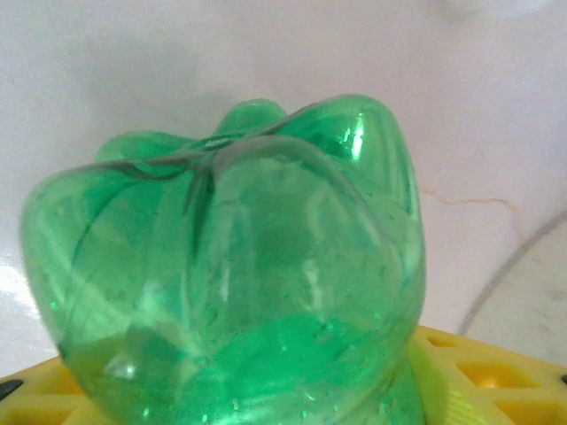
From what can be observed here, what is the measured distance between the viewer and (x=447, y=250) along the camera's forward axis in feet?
0.517

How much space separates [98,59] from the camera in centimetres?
8.9

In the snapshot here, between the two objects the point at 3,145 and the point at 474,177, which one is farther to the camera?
the point at 474,177

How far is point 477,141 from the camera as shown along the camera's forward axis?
0.143 m

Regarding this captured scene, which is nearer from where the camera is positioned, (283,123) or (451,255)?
(283,123)

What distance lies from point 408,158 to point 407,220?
0.079ft

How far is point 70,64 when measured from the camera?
0.087m

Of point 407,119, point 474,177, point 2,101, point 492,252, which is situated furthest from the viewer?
point 492,252

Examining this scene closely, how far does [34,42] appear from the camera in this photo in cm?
8.3

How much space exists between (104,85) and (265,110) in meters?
0.045

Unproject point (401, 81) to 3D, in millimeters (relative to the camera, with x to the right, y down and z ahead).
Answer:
(41, -46, 122)

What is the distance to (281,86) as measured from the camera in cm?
10.7

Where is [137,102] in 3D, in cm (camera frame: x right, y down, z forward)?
(-4.0, -3.0, 9.5)

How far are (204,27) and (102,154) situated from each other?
0.147ft

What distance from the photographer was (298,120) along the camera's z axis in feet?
0.355

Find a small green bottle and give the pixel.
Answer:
(230, 283)

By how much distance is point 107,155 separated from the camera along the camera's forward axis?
95 mm
